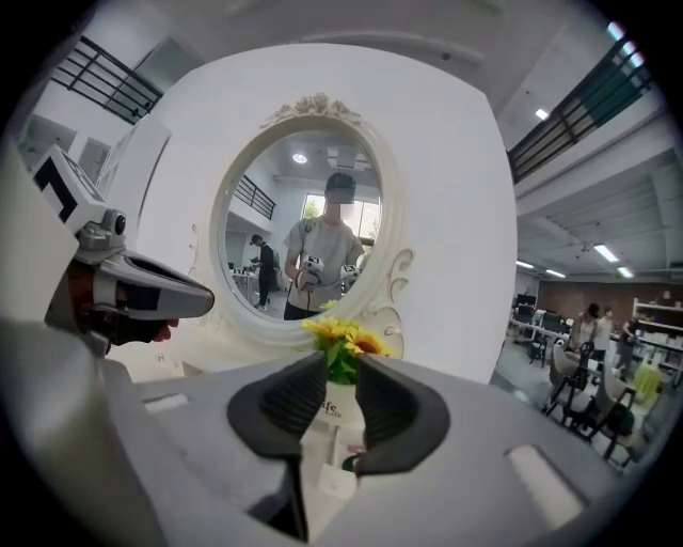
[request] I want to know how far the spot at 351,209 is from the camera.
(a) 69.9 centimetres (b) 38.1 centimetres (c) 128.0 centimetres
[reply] b
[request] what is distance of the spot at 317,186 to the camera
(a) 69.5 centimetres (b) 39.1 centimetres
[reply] b
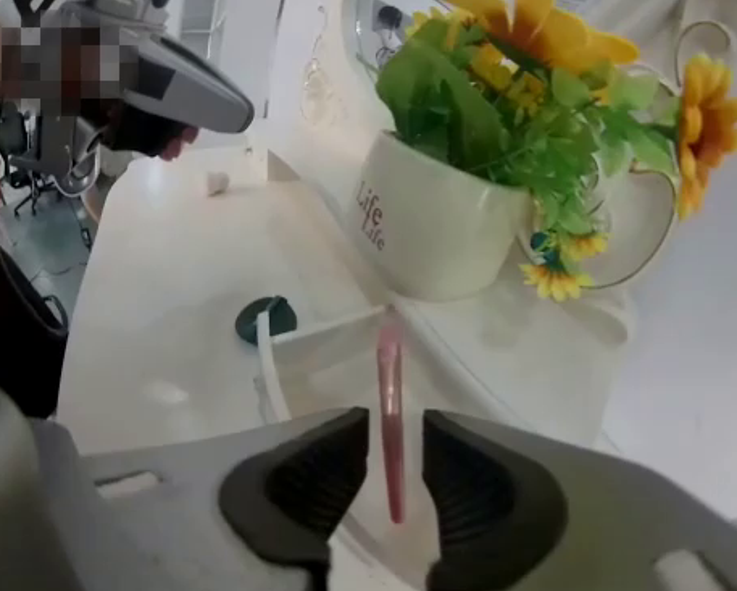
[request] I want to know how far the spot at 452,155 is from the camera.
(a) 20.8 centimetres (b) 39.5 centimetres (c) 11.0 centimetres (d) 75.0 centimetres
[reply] c
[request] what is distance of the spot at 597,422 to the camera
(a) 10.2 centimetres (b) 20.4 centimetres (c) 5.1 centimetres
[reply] a
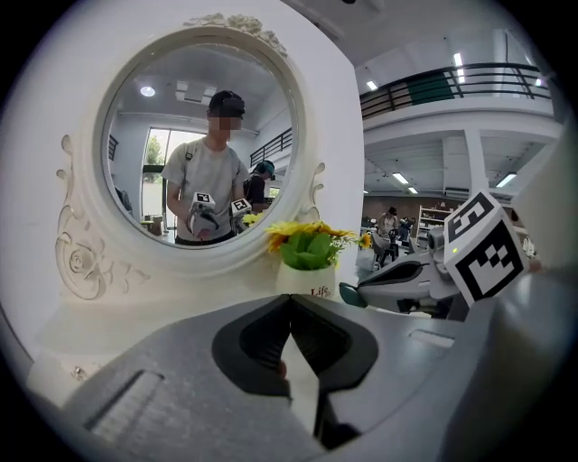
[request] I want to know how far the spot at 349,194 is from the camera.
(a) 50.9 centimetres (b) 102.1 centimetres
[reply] a
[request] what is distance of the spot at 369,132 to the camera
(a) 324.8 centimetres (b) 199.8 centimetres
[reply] b
